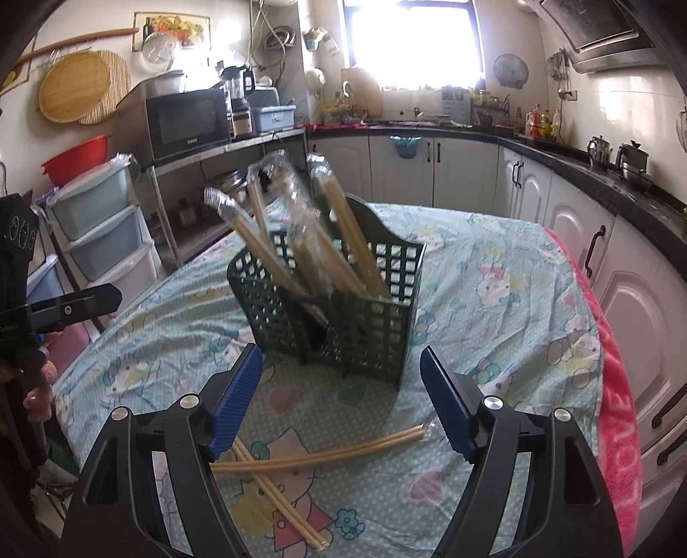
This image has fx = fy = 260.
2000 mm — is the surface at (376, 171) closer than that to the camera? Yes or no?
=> yes
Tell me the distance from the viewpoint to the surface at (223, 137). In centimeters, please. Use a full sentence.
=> In camera coordinates, the surface at (223, 137) has a depth of 92.9 cm.
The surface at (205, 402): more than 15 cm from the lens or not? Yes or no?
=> no
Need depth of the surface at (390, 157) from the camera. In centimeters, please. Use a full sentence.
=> In camera coordinates, the surface at (390, 157) has a depth of 149.4 cm.
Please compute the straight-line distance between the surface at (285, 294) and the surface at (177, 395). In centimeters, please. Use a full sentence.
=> The direct distance between the surface at (285, 294) and the surface at (177, 395) works out to 18.5 cm.
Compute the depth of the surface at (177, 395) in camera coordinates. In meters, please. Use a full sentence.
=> The distance from the camera to the surface at (177, 395) is 0.240 m.
